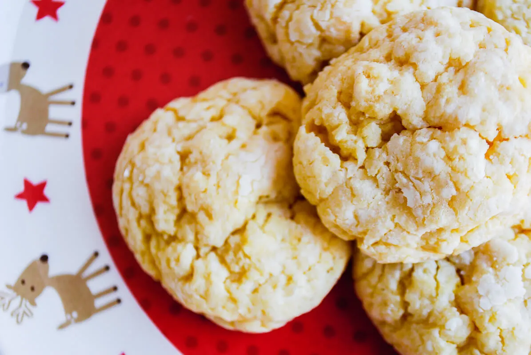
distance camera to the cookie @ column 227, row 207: 17 cm
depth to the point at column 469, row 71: 15 cm
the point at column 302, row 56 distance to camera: 18 cm
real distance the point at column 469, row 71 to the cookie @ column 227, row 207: 6 cm
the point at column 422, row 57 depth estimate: 15 cm
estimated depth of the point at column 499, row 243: 16 cm
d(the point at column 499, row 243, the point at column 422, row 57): 5 cm
